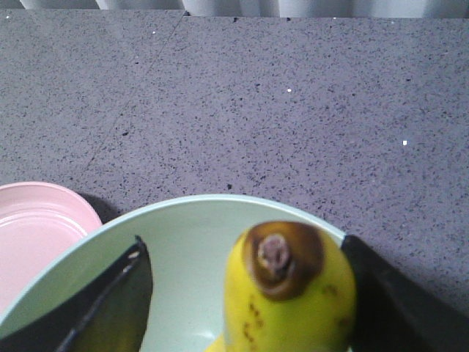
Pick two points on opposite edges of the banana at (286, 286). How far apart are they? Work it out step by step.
True size ≈ 3.0 cm
Endpoints: (224, 286), (355, 286)
Size in the image = 355 - 224 = 131 px
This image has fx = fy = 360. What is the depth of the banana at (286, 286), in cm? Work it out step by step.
Distance from the camera = focal length * true size / size in the image = 360 * 3.0 / 131 = 8.2 cm
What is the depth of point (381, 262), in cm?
9.6
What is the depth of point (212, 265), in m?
0.204
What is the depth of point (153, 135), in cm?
35.0
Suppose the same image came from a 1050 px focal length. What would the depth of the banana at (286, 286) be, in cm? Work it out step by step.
Distance from the camera = focal length * true size / size in the image = 1050 * 3.0 / 131 = 24.0 cm
